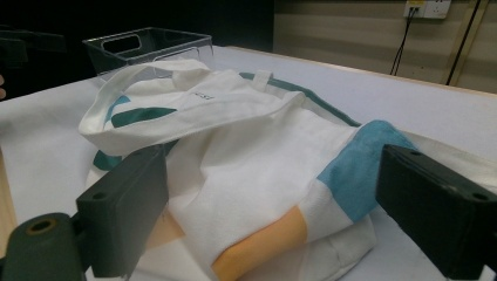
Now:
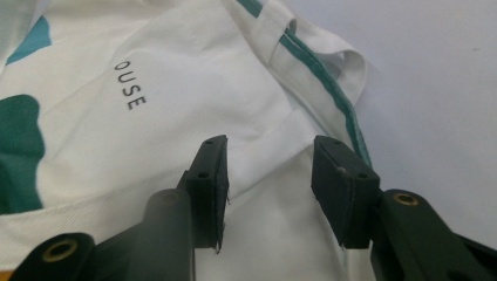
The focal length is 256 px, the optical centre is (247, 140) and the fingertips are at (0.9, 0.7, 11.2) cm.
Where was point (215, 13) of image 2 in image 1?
[233, 76]
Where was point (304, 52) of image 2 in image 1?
[282, 83]
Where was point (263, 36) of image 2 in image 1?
[258, 84]
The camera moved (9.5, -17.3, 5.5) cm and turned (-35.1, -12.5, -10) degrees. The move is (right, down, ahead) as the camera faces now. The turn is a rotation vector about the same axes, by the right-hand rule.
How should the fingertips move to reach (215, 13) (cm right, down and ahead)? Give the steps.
Match in image 1: (233, 76)
Lens distortion: small
With the camera's turn undone = (233, 76) rotated by (35.1, 12.5, 10) degrees = (335, -157)
Shift in y = -157 - 13 = -170 px
Pixels from centre = -157 - 140 = -297 px
Depth = (focal length * move down - pixels from centre * move ahead) / shift = (256 * (-17.3) - (-297) * 5.5) / (-170) = (-4428.8 - (-1633.5)) / (-170) = -2795.3 / (-170) = 16.4 cm
Right of the camera = (x - centre x) * depth / focal length = (215 - 247) * 16.4 / 256 = -2.0 cm
Down from the camera = (y - centre y) * depth / focal length = (13 - 140) * 16.4 / 256 = -8.1 cm
From the fingertips = (right, down, depth) - fingertips = (-2.0, -8.1, 16.4) - (0.9, 0.7, 11.2) = (-2.9, -8.8, 5.2) cm
Is that point where the fingertips would close? no
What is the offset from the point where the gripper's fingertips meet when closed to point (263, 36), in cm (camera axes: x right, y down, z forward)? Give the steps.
Match in image 1: (258, 84)
Lens distortion: small
With the camera's turn undone = (258, 84) rotated by (35.1, 12.5, 10) degrees = (369, -137)
Shift in y = -137 - 36 = -173 px
Pixels from centre = -137 - 140 = -277 px
Depth = (focal length * move down - pixels from centre * move ahead) / shift = (256 * (-17.3) - (-277) * 5.5) / (-173) = (-4428.8 - (-1523.5)) / (-173) = -2905.3 / (-173) = 16.8 cm
Right of the camera = (x - centre x) * depth / focal length = (263 - 247) * 16.8 / 256 = 1.1 cm
Down from the camera = (y - centre y) * depth / focal length = (36 - 140) * 16.8 / 256 = -6.8 cm
From the fingertips = (right, down, depth) - fingertips = (1.1, -6.8, 16.8) - (0.9, 0.7, 11.2) = (0.2, -7.5, 5.6) cm
Is that point where the fingertips would close? no
